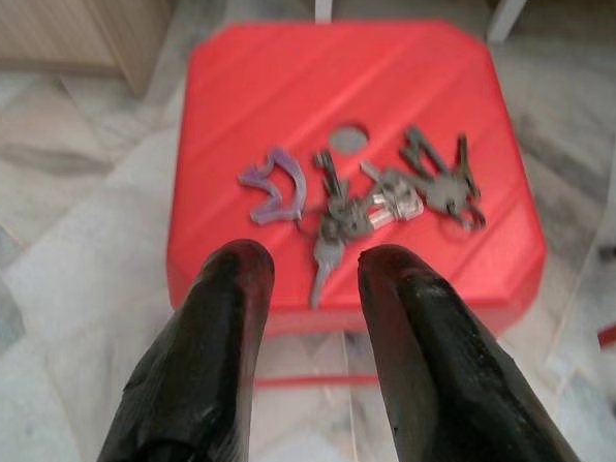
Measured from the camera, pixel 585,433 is 653 millimeters away.
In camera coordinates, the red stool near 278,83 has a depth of 338 millimeters.
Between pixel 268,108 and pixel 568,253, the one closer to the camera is pixel 268,108.
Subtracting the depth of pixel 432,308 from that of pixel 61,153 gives 787 millimeters.
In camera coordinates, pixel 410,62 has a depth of 348 millimeters.
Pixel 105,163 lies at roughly 845 millimeters from the camera.
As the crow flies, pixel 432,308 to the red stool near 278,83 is 305 millimeters.
